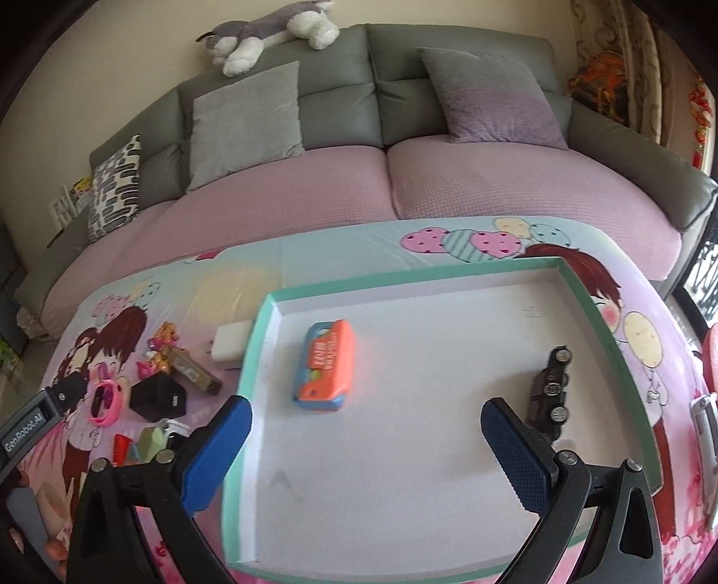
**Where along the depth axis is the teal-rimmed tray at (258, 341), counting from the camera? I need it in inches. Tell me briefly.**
Around 8.6 inches.

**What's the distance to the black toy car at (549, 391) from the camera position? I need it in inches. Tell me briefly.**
It's 5.6 inches away.

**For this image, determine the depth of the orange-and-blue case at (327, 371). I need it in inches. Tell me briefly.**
Approximately 7.5 inches.

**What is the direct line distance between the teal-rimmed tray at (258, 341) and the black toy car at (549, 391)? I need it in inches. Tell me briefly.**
Just about 8.8 inches.

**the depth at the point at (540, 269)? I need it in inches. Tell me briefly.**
About 9.0 inches from the camera.

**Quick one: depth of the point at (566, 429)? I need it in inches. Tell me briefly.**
It's 5.8 inches away.

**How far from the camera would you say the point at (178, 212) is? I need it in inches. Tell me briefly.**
Its depth is about 23.2 inches.

